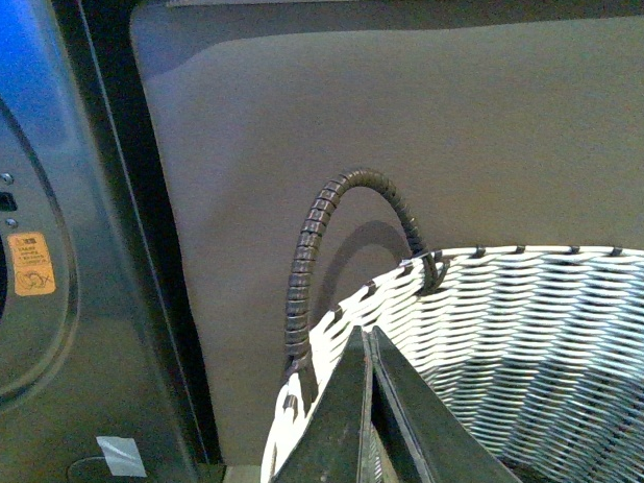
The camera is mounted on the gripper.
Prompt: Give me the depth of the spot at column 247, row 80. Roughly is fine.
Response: About 27 cm.

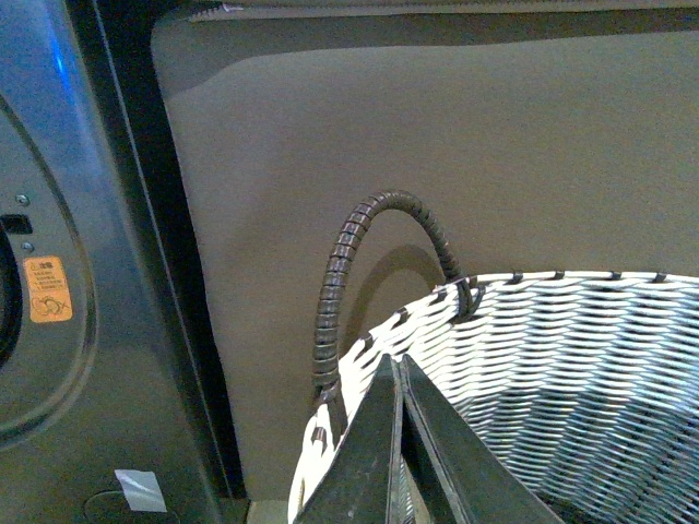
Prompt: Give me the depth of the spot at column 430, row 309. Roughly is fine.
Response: About 28 cm.

